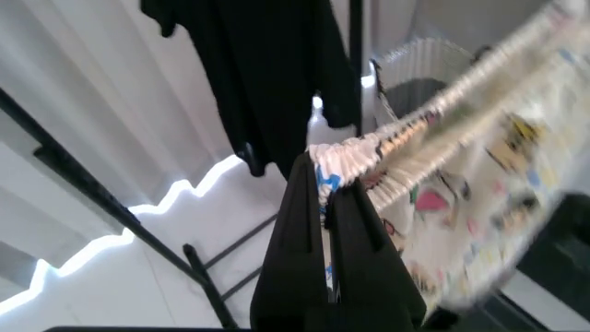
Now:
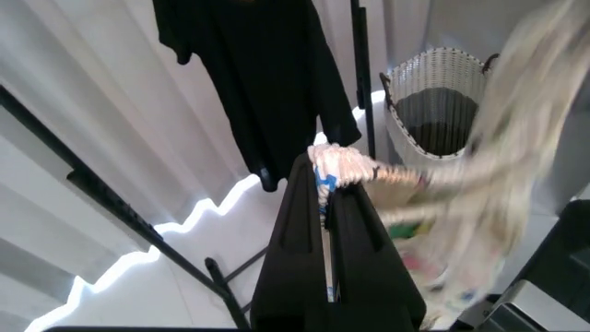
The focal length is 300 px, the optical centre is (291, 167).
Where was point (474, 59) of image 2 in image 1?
[464, 51]
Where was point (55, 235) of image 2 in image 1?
[16, 217]
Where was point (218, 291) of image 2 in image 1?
[197, 278]
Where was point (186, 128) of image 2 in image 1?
[166, 106]
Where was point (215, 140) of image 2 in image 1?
[196, 121]
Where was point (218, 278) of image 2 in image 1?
[197, 264]
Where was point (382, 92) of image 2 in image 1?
[371, 79]
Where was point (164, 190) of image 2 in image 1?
[140, 171]
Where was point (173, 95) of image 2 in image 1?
[153, 69]
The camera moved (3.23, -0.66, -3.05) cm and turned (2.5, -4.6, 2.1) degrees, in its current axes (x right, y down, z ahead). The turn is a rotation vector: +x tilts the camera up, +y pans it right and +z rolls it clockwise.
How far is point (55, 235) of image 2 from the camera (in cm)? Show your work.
Same point in image 1: (16, 217)
Lens distortion: small
Corrected for the turn = (16, 217) rotated by (-2.5, 4.6, -2.1) degrees = (57, 236)
Shift in x = 57 - 55 = 2 px, too small to triangulate
Depth by eye ≈ 103.0 cm
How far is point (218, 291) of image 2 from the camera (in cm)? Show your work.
Same point in image 1: (197, 278)
Lens distortion: small
Corrected for the turn = (197, 278) rotated by (-2.5, 4.6, -2.1) degrees = (226, 294)
Shift in x = 226 - 218 = 8 px, too small to triangulate
Depth by eye ≈ 100.8 cm
